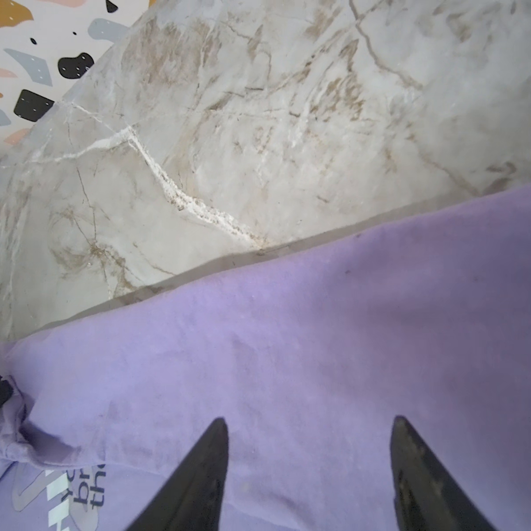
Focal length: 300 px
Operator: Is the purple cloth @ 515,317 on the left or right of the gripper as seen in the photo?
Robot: right
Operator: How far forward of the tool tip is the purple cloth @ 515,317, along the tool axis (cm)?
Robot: about 2.4 centimetres
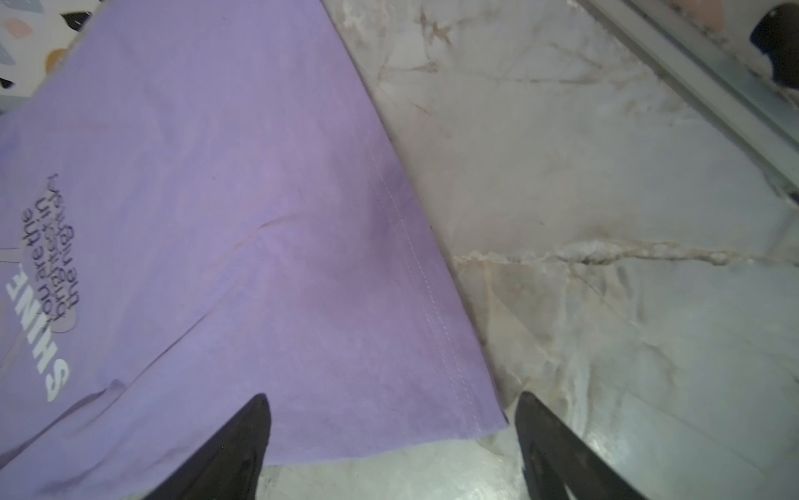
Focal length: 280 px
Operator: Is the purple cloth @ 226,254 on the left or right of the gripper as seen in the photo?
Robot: left
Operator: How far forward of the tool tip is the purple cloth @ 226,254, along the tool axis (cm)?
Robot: about 11.9 centimetres
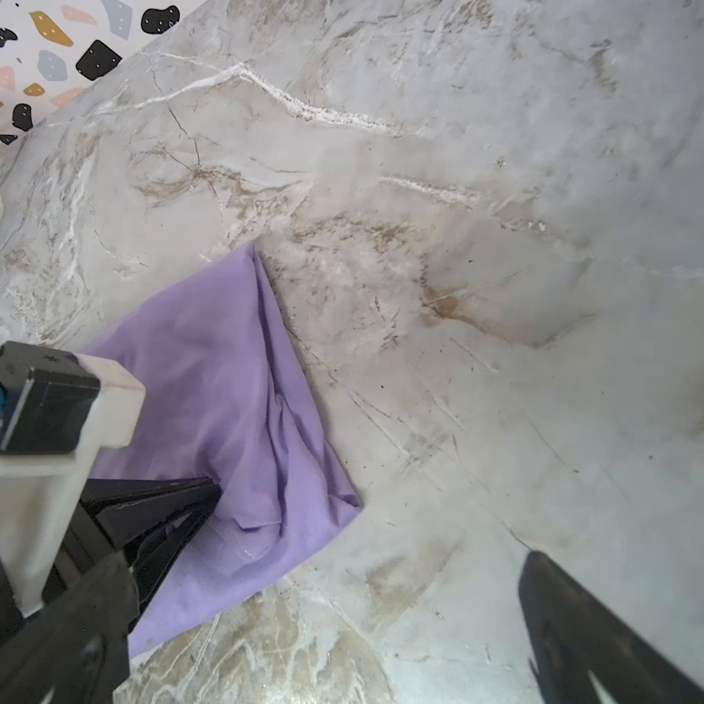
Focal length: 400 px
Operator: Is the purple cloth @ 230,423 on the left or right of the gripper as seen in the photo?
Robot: left
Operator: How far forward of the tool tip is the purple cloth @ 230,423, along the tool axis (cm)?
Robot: about 13.7 centimetres
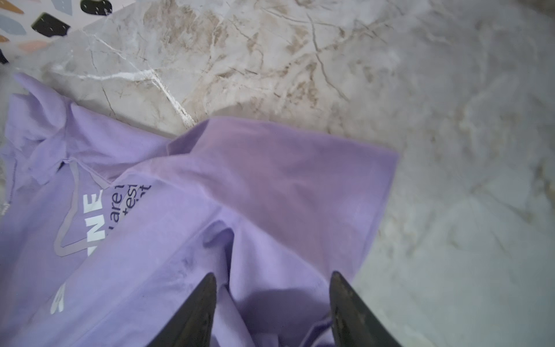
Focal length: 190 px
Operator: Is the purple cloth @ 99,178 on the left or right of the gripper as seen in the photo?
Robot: left
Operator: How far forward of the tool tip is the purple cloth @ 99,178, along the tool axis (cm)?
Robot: about 16.6 centimetres
